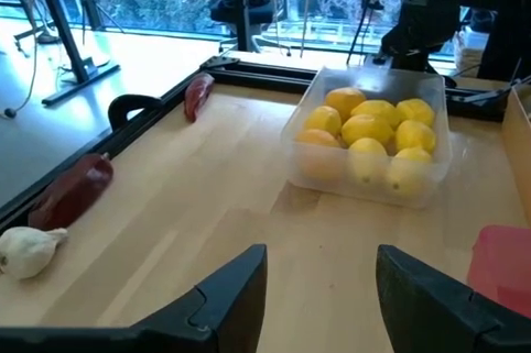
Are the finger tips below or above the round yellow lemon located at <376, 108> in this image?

below

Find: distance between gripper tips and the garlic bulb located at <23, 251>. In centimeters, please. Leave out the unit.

31.9

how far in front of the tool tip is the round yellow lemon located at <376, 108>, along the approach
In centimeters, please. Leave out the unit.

41.5

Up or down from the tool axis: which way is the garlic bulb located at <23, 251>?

down

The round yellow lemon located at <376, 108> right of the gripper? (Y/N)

Y

